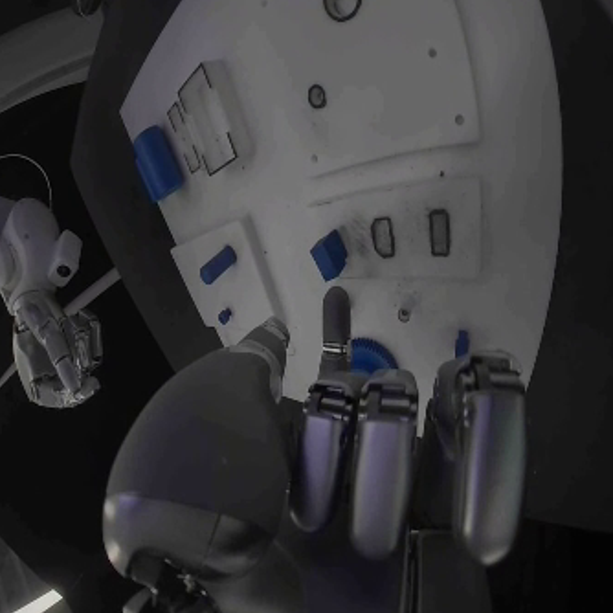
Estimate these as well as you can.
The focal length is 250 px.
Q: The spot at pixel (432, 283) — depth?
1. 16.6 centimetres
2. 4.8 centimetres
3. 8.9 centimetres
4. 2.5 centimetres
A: 1
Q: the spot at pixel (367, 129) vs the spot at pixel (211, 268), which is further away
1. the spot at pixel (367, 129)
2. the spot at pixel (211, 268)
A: 2
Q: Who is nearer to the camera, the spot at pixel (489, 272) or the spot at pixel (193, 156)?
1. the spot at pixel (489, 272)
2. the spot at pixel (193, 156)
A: 1
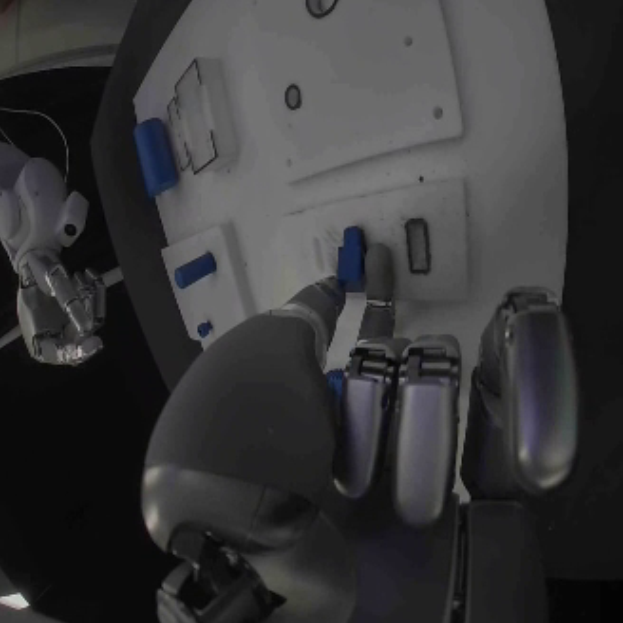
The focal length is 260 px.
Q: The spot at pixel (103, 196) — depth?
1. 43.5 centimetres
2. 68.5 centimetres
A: 1
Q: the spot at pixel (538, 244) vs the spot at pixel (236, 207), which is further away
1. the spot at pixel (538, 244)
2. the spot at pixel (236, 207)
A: 2
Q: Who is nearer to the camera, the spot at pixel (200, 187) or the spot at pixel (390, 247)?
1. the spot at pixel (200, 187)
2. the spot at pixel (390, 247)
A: 2
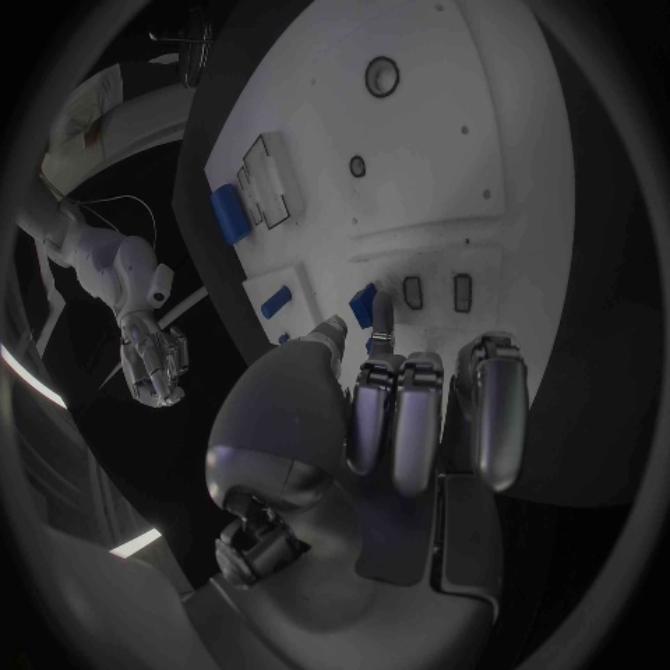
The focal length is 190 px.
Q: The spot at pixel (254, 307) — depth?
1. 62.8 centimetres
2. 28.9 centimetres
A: 2
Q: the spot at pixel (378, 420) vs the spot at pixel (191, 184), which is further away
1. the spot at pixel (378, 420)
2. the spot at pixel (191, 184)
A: 2
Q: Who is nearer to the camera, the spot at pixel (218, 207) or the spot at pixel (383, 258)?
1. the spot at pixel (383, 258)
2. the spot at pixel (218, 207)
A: 1
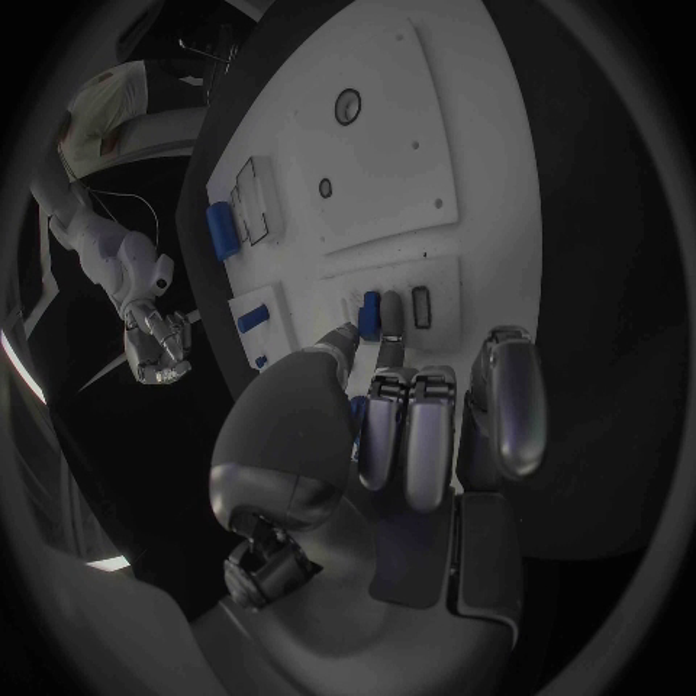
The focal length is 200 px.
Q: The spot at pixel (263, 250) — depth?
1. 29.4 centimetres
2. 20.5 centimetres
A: 2
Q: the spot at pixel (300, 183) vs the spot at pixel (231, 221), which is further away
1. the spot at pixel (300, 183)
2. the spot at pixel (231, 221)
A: 2
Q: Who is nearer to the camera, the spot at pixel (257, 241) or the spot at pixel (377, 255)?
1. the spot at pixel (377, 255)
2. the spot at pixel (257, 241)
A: 1
